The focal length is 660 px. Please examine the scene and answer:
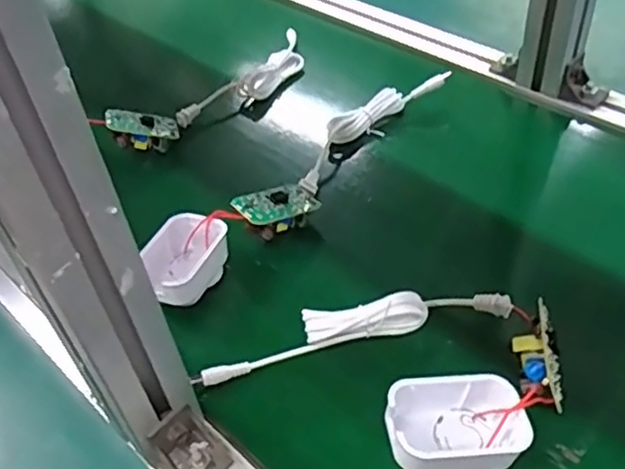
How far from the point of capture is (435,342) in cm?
42.0

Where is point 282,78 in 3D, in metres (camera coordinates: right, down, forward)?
(-0.029, -0.152, 0.638)

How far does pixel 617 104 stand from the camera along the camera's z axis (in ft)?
1.86

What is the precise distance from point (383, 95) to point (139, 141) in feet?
0.71

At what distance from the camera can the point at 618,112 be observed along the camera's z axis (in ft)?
1.85

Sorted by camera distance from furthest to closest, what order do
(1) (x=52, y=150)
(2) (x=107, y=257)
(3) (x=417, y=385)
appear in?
(3) (x=417, y=385)
(2) (x=107, y=257)
(1) (x=52, y=150)

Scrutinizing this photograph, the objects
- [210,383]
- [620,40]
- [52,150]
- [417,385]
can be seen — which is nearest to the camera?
[52,150]

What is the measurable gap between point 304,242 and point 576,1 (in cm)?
28.8

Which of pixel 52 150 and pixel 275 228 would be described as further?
pixel 275 228

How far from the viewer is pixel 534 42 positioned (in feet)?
1.85

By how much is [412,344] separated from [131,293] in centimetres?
19.6

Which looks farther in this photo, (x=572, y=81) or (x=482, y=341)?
(x=572, y=81)

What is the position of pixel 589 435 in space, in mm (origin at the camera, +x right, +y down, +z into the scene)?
(152, 111, 363)

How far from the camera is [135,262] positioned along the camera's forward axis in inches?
11.18

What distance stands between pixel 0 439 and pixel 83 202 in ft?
0.73

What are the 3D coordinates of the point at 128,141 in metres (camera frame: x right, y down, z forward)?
(-0.158, -0.080, 0.560)

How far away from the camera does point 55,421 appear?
389mm

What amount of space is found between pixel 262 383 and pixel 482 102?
340 millimetres

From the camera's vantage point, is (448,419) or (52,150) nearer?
(52,150)

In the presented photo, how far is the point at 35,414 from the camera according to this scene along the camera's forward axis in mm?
395

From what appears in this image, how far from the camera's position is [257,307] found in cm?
48.3

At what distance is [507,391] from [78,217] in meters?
0.25

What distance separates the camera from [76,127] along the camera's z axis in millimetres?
227
